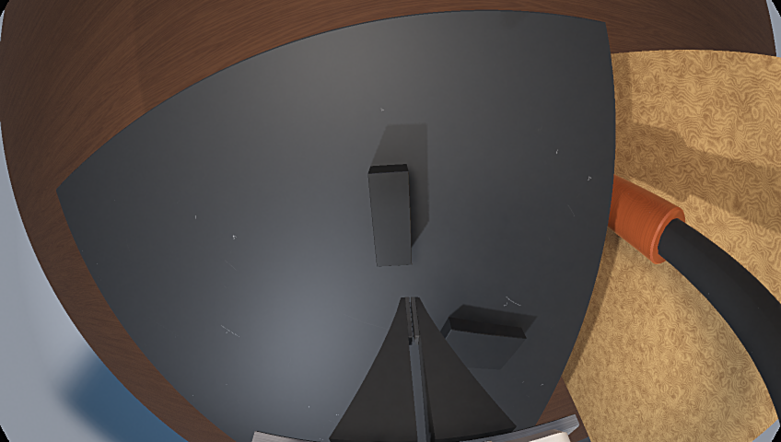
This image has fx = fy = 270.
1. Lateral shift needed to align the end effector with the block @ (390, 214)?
left: 9 mm
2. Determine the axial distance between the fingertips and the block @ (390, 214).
~92 mm
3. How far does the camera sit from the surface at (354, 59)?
~195 mm
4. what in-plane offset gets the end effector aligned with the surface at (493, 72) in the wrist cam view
right: 78 mm and up: 128 mm
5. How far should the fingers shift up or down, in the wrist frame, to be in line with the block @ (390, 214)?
up: 10 mm
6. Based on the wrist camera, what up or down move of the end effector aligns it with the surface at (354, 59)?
up: 134 mm
